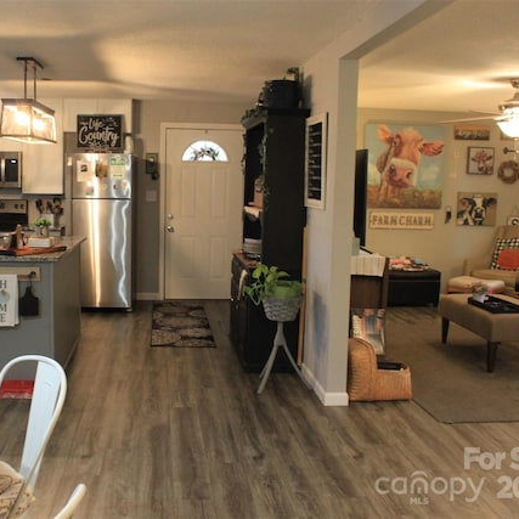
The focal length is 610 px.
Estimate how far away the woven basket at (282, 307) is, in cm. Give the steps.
Edge pixels: (262, 305), (300, 307)
Real size ≈ 26.0 cm
Size in pixels = √((300 - 262)² + (307 - 305)²) = 38 px
Depth = focal length × real size / size in pixels = 610 × 26.0 / 38 = 417.4 cm
